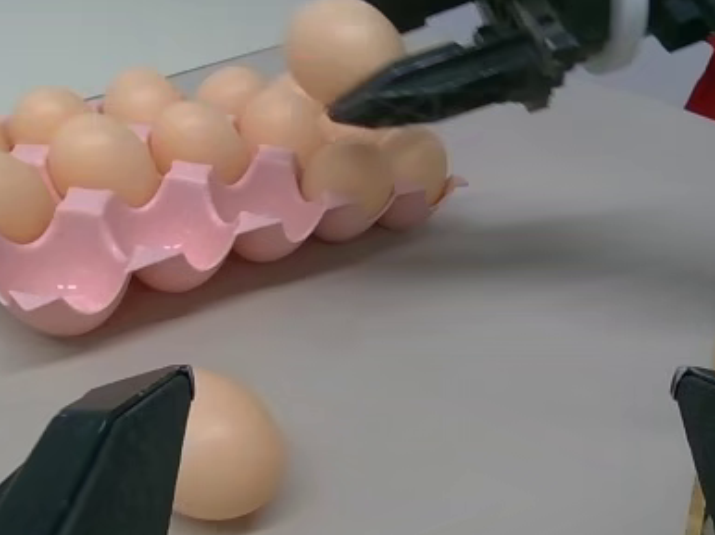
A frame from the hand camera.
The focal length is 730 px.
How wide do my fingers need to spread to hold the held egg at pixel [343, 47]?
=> 4 cm.
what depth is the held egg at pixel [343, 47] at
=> 27 cm.
